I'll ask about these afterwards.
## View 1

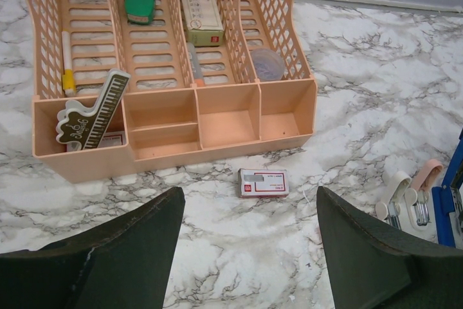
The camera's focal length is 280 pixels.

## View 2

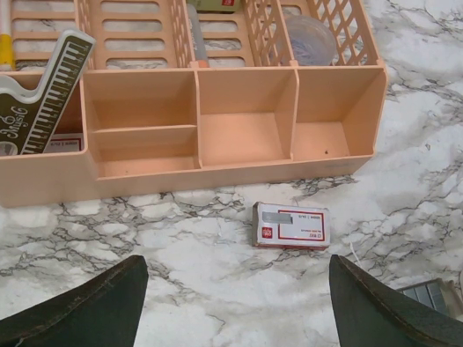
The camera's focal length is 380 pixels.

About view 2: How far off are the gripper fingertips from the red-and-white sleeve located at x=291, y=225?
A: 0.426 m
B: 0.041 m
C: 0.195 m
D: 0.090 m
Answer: C
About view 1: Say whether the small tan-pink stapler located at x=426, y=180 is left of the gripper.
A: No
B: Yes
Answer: A
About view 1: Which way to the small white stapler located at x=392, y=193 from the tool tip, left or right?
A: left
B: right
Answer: B
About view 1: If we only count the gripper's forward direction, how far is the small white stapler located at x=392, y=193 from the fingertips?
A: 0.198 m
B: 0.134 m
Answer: B
